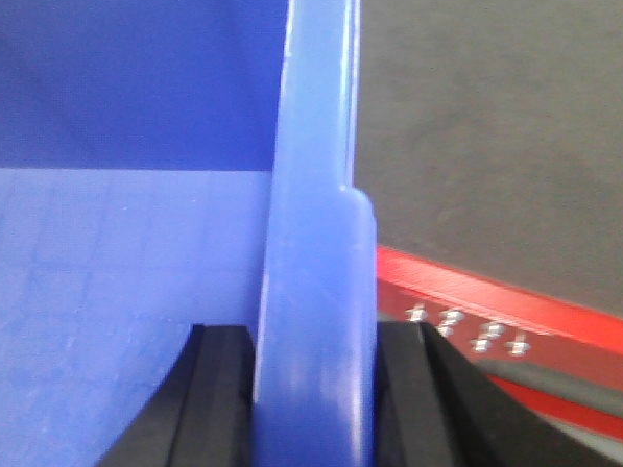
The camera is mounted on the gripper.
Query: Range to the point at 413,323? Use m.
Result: About 0.108 meters
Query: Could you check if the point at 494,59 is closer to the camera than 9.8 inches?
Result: No
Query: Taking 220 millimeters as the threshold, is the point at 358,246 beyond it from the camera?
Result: No
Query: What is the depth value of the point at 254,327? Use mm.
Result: About 276 millimeters
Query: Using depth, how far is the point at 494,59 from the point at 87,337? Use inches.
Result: About 17.9 inches
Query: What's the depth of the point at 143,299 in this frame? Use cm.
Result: About 28.6 centimeters
